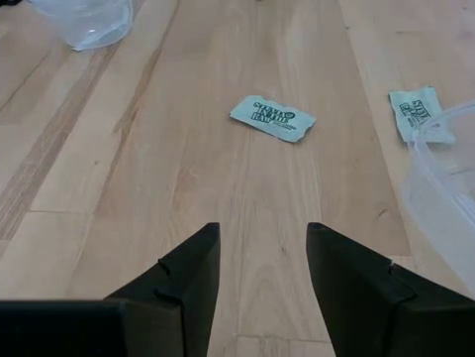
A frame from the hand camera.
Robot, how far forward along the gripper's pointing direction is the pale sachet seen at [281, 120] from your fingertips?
The pale sachet seen at [281, 120] is 15.1 cm ahead.
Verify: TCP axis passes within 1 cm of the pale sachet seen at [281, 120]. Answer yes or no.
no
